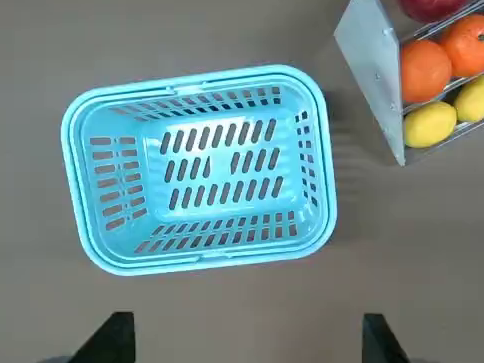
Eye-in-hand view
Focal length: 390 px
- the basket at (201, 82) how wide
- Approximately 12.7 inches
